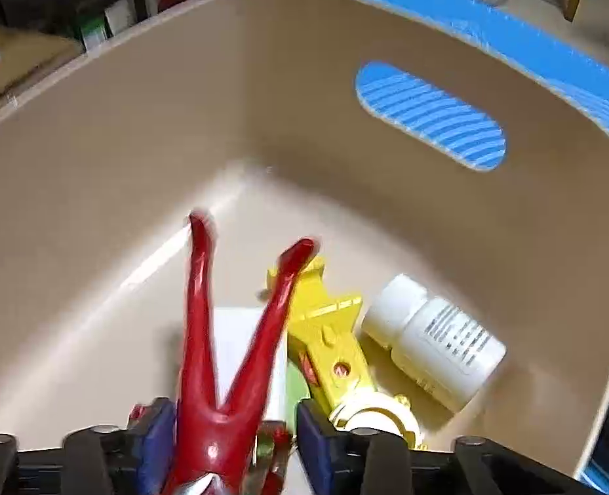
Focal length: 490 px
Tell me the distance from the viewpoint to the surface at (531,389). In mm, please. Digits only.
171

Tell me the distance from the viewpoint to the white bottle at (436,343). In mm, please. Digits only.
201

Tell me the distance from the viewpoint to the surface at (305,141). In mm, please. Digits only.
278

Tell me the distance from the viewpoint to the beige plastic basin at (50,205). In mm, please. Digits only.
184

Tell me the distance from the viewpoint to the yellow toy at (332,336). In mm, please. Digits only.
215

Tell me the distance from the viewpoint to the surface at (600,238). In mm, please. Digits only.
172

